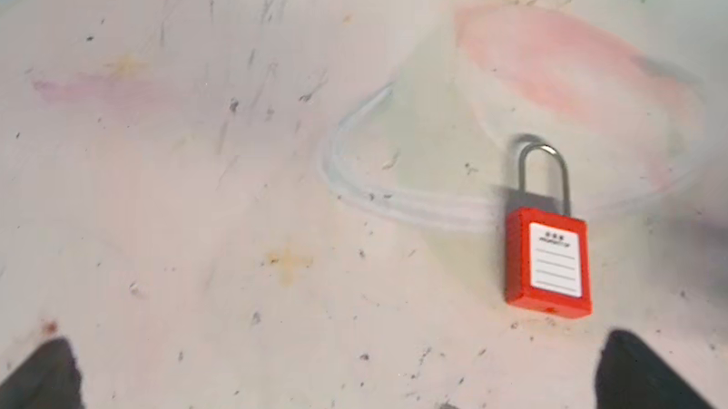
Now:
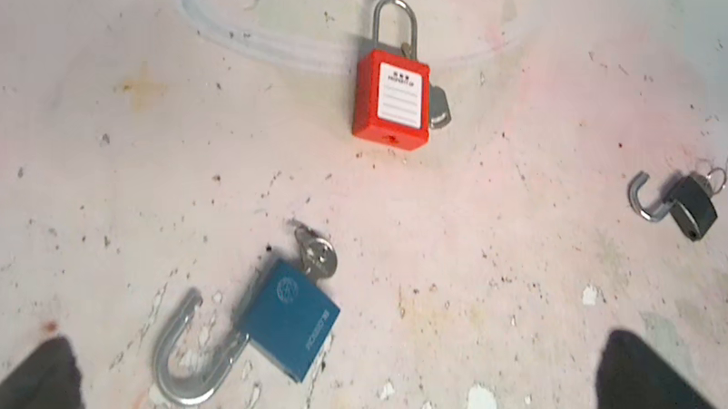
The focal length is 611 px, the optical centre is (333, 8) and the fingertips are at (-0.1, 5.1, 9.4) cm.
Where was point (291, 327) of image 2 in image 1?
out of view
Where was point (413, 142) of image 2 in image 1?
[574, 312]
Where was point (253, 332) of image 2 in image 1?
out of view
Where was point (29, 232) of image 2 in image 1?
out of view
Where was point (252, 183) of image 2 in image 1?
[402, 362]
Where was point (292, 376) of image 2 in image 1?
out of view
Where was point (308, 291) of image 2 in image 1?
out of view
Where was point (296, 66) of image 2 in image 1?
[440, 227]
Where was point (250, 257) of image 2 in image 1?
out of view
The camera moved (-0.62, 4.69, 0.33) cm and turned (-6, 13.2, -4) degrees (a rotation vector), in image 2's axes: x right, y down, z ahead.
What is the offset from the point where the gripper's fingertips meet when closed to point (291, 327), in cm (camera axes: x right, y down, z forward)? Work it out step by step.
Same point in image 1: out of view, so can't triangulate
Depth ≈ 27.9 cm
Right of the camera ≈ -1.9 cm
Down from the camera ≈ 13.5 cm
From the fingertips = (right, down, depth) − fingertips = (-1.9, 13.5, 27.9) − (-0.1, 5.1, 9.4) = (-1.8, 8.4, 18.5) cm
Would closing now pinch that exact spot? no
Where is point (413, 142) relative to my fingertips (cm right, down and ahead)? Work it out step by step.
Same point in image 1: (574, 312)
Lens distortion: small, but non-square pixels can throw off triangulation
Depth ≈ 34.9 cm
Right of the camera ≈ 4.6 cm
Down from the camera ≈ 7.1 cm
From the fingertips = (right, down, depth) − fingertips = (4.6, 7.1, 34.9) − (-0.1, 5.1, 9.4) = (4.7, 2.0, 25.5) cm
Would closing now pinch that exact spot? no
